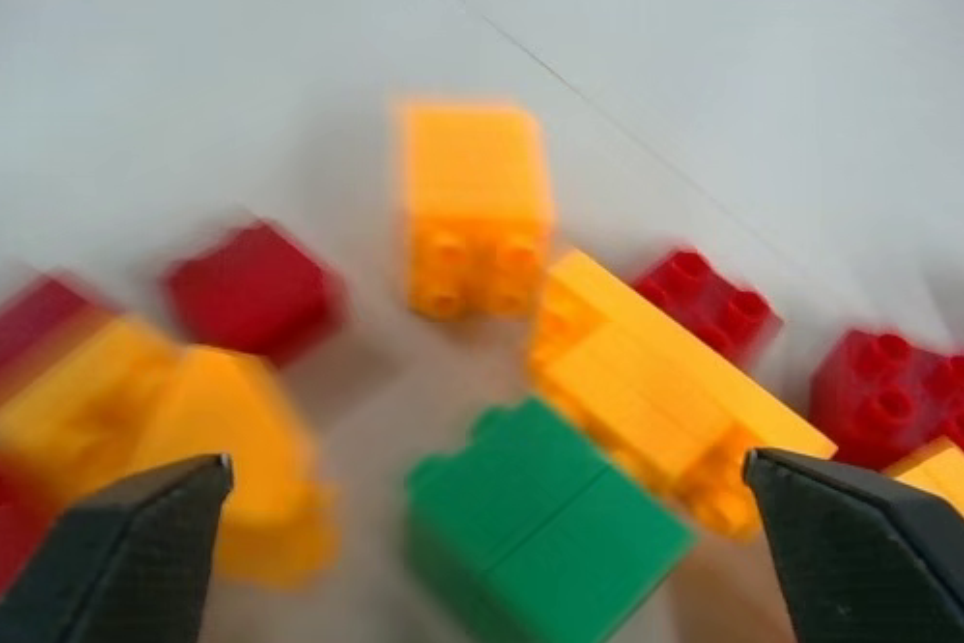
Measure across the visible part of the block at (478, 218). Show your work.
Physical span ≈ 4.9 cm
Edge pixels: (473, 102), (482, 309)
Span in the image = √((482 − 473)² + (309 − 102)²) = 207 px
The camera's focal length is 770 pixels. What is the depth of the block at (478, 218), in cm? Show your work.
Distance = focal length × physical span / span in the image = 770 × 4.9 / 207 = 18.2 cm
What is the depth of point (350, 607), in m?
0.144
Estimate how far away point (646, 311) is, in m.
0.153
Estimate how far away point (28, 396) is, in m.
0.127
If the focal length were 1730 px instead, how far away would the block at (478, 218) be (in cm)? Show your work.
Distance = focal length × physical span / span in the image = 1730 × 4.9 / 207 = 41.0 cm
